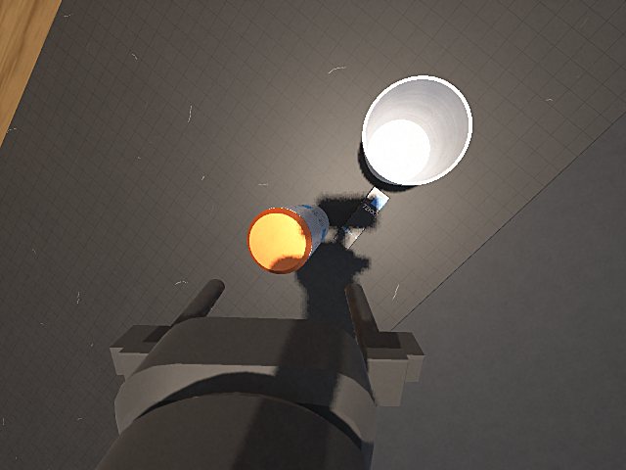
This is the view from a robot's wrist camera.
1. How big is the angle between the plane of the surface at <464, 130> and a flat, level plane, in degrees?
87°.
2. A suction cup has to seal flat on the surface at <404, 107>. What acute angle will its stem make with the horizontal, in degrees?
5°.
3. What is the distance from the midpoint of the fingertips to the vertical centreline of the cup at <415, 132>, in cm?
13.7 cm.
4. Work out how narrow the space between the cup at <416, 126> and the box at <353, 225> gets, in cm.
0.9 cm.
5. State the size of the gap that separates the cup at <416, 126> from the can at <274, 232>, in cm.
6.8 cm.
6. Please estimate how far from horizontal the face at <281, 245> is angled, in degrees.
0°.
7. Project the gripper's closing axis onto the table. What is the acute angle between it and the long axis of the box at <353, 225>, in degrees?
55°.
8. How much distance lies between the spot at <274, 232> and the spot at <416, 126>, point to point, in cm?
21.0 cm.
